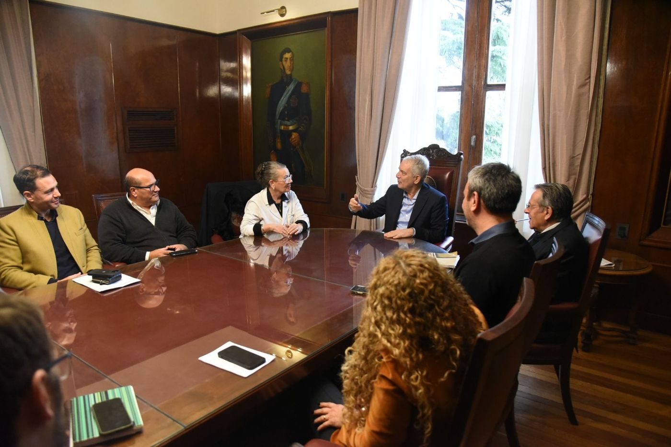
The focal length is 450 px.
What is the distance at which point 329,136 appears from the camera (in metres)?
4.35

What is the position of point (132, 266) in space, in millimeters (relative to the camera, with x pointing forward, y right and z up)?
(2244, -1011, -212)

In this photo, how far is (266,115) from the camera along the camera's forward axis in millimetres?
4820

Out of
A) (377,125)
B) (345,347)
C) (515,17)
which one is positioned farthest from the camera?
(377,125)

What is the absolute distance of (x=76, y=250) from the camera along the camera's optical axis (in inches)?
103

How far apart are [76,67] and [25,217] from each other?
1.99m

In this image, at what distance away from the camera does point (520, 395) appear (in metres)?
2.43

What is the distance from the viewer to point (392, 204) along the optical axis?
336 cm

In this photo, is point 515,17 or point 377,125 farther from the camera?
point 377,125

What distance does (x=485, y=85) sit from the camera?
3.54m

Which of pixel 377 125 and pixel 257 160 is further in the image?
pixel 257 160

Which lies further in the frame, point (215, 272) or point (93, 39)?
point (93, 39)

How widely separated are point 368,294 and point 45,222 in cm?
221

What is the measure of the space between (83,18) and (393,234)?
3223mm

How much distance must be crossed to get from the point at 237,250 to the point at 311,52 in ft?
8.37

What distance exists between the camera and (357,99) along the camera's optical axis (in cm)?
402

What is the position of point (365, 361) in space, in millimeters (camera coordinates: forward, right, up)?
(1051, 71, -321)

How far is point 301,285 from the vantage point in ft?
6.59

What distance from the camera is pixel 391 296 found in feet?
3.25

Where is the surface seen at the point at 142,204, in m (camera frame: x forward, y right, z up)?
(2.88, -1.23, 0.12)

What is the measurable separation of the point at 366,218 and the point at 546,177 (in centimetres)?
134

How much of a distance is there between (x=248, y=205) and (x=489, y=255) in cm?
197

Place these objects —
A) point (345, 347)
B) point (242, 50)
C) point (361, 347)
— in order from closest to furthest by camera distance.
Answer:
point (361, 347) → point (345, 347) → point (242, 50)
